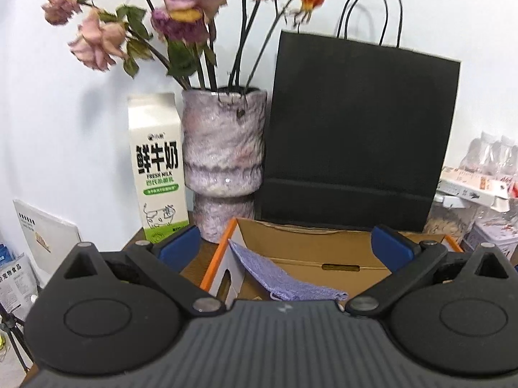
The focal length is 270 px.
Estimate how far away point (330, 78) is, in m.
0.33
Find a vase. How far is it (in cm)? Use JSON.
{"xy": [222, 124], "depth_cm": 33.6}
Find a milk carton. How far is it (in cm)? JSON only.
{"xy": [154, 124], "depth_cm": 31.3}
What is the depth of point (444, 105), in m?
0.31
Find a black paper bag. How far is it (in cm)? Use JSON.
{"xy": [360, 116], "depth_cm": 33.6}
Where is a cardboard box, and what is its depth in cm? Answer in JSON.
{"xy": [322, 257], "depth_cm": 37.5}
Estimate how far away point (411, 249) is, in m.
0.10
